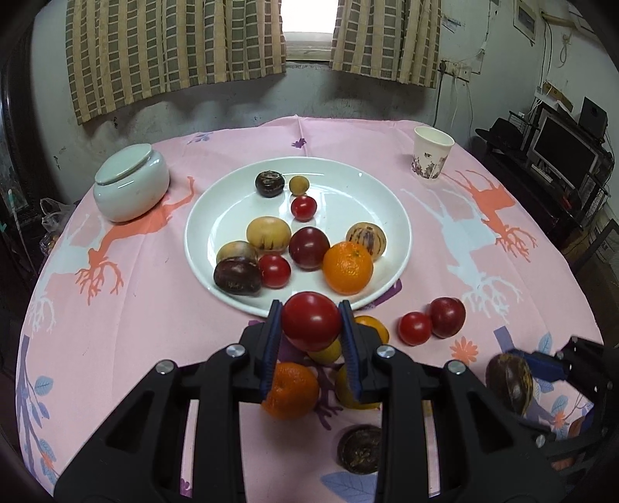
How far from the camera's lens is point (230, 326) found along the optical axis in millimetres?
198

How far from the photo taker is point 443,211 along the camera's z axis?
0.319 meters

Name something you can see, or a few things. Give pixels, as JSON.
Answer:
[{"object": "bright window", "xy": [309, 27]}]

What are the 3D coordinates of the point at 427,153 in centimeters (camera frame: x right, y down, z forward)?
(19.0, -14.8, 33.0)

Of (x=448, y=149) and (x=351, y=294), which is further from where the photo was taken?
(x=448, y=149)

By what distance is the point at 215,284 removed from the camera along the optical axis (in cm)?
19.7

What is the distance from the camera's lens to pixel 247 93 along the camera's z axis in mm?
778

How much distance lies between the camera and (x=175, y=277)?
0.228 metres

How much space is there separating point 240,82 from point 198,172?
25.36 inches

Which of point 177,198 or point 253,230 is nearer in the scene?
point 253,230

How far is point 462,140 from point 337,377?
1.407 m

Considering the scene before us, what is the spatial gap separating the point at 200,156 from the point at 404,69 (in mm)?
756

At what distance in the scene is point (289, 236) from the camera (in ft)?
0.776

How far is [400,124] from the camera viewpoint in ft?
1.753

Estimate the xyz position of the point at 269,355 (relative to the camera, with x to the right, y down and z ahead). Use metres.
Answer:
(-0.015, 0.040, 0.080)

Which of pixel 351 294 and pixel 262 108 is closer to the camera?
pixel 351 294

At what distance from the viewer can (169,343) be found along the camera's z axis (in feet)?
0.592

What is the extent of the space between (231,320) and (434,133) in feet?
1.382
